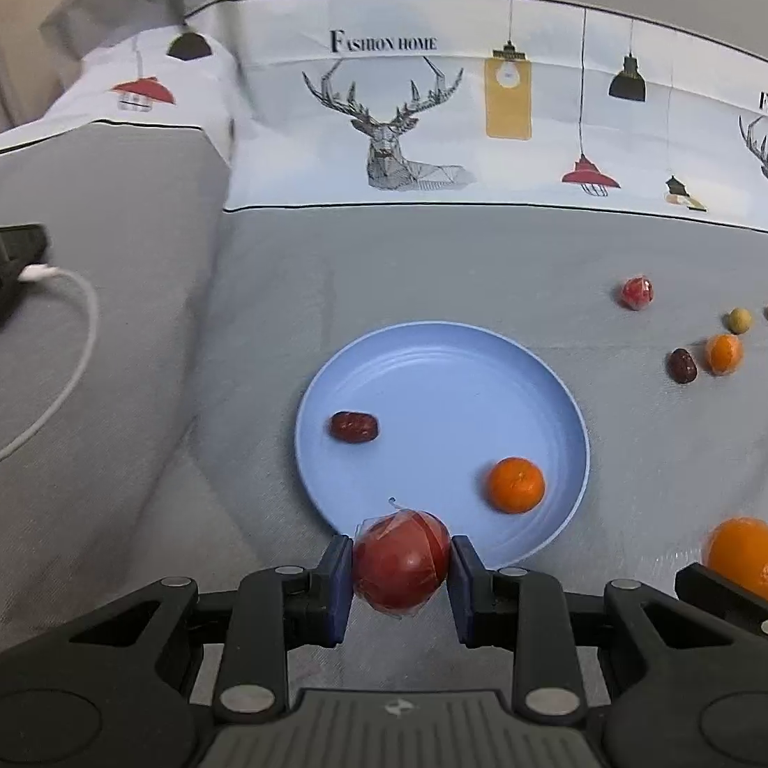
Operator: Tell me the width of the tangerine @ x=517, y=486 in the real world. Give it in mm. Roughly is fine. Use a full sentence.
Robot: The true width of the tangerine @ x=517, y=486 is 37mm.
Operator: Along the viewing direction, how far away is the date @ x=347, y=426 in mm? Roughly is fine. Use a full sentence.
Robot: The image puts the date @ x=347, y=426 at a depth of 343mm.
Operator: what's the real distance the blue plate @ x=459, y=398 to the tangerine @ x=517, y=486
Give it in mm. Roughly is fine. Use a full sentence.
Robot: As the crow flies, the blue plate @ x=459, y=398 to the tangerine @ x=517, y=486 is 87mm.
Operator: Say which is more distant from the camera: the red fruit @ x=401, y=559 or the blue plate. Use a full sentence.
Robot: Ranking the red fruit @ x=401, y=559 and the blue plate by depth, the farther comes out as the blue plate.
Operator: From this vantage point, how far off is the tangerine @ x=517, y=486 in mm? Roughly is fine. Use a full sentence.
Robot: The depth of the tangerine @ x=517, y=486 is 316mm.
